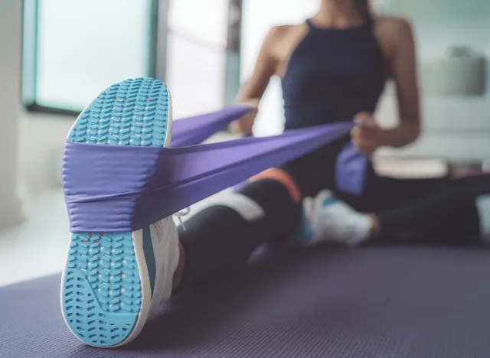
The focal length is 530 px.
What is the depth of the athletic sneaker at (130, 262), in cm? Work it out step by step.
Opposite edges: (122, 81), (122, 345)
True span parallel to the image plane ≈ 27.9 cm
Apparent span = 345 - 81 = 264 px
Distance = focal length · true span / apparent span = 530 · 27.9 / 264 = 56.0 cm
